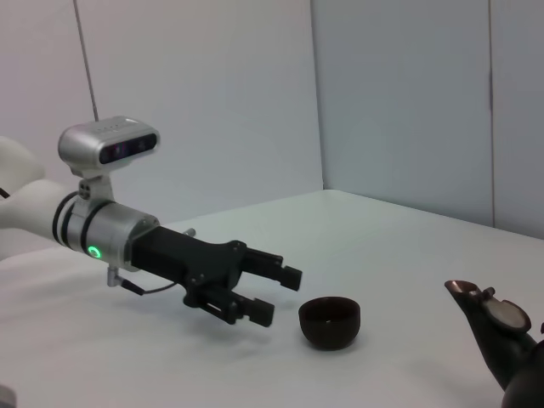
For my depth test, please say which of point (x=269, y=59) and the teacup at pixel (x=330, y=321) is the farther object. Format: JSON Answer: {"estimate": "point (x=269, y=59)"}
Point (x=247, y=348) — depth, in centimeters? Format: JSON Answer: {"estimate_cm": 44}
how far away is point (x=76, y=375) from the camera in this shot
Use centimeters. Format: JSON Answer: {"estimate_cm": 42}
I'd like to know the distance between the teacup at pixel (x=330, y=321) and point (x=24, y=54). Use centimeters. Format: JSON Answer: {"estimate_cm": 58}
